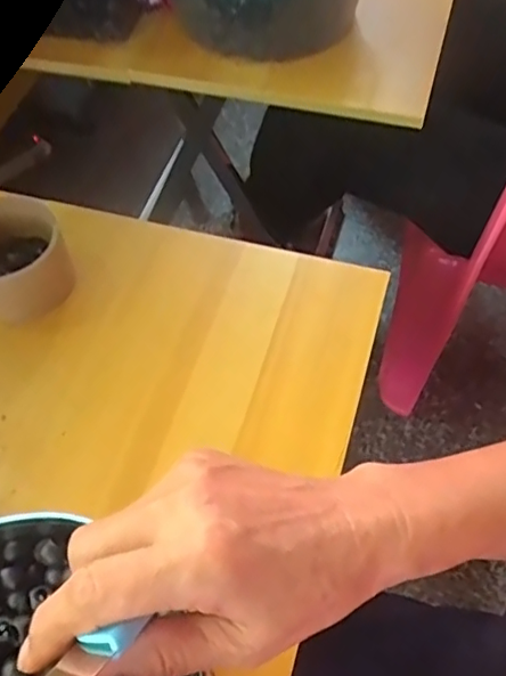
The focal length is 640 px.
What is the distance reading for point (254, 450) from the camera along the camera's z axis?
0.44 metres

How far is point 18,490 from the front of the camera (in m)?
0.41

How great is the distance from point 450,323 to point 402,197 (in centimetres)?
18.9

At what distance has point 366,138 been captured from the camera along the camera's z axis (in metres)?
0.77

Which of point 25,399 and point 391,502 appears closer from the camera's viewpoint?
point 391,502

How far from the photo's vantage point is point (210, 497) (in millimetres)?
234

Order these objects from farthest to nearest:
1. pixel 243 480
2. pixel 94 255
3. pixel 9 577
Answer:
pixel 94 255, pixel 9 577, pixel 243 480

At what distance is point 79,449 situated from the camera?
0.43 metres

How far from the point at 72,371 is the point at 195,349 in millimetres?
91

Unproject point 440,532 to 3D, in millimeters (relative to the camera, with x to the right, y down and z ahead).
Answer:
(77, 81, 258)

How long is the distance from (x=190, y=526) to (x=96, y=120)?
1274 millimetres

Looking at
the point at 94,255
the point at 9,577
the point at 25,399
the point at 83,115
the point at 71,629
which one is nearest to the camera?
the point at 71,629

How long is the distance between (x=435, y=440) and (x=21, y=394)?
2.354ft

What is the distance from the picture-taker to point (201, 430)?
443mm

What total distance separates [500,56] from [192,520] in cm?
76.1

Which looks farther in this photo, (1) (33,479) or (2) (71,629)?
(1) (33,479)

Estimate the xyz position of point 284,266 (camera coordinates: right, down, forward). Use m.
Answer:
(0.025, -0.056, 0.516)

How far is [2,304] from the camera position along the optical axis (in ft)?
1.58

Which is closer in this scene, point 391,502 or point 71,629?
point 71,629

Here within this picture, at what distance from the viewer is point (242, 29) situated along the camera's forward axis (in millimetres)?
645

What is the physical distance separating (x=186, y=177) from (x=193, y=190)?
0.03 m

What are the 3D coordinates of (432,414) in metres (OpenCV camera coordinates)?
(0.291, 0.125, 1.028)

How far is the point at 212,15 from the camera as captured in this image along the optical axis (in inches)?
25.26
